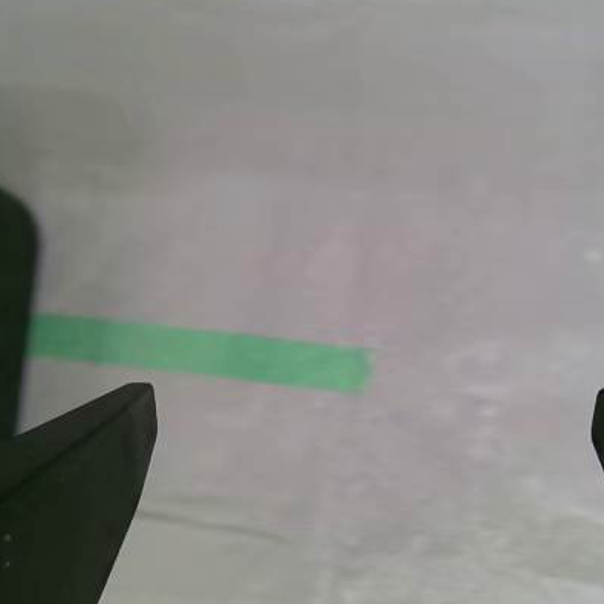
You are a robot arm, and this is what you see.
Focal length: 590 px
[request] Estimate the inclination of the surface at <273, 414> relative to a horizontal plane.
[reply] 0°.
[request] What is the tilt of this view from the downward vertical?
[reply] 4°.
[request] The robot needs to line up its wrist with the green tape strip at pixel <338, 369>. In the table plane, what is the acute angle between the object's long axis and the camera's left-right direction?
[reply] 7°.
